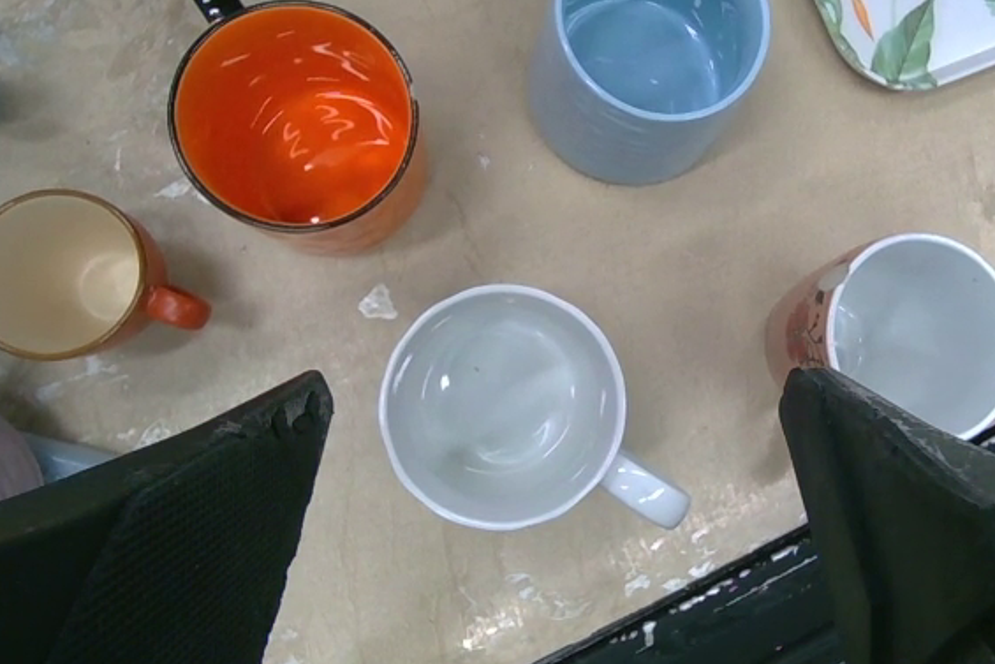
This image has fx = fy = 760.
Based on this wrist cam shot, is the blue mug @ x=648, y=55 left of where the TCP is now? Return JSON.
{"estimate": false}
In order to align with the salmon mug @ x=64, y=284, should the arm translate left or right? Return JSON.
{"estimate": "left"}
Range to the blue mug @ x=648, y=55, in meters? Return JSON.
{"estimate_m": 0.385}
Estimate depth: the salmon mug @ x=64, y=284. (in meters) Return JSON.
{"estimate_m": 0.304}
